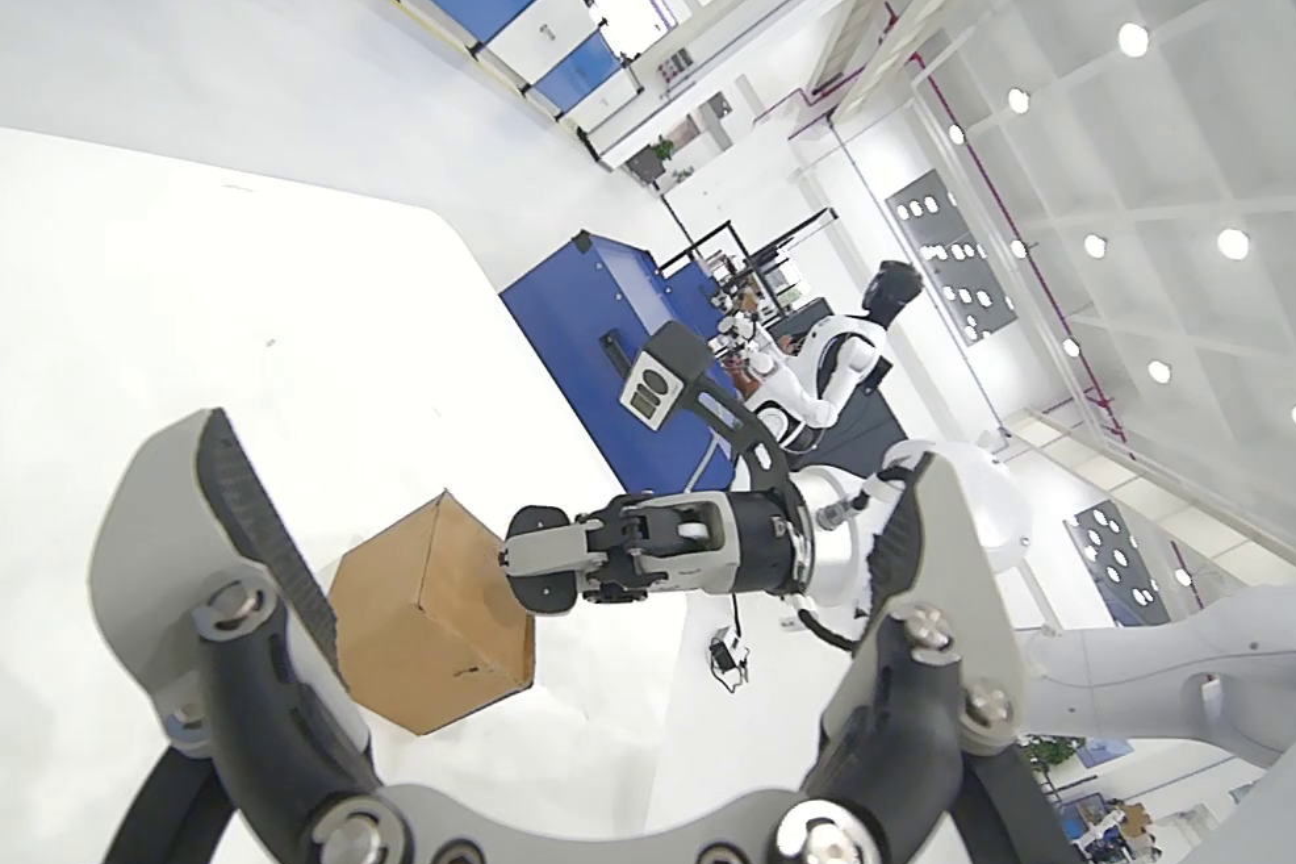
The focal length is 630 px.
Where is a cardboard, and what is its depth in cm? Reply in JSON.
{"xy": [431, 629], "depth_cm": 29.0}
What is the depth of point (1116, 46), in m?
4.093
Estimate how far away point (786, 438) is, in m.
2.664
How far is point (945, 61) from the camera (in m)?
5.973
